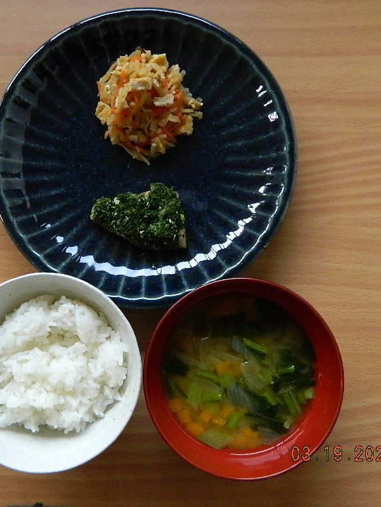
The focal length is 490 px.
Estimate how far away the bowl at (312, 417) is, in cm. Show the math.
Endpoints: (141, 378), (344, 378)
Physical size ≈ 13.4 cm
Apparent size = 344 − 141 = 203 px
Depth = focal length × physical size ÷ apparent size = 490 × 13.4 ÷ 203 = 32.3 cm
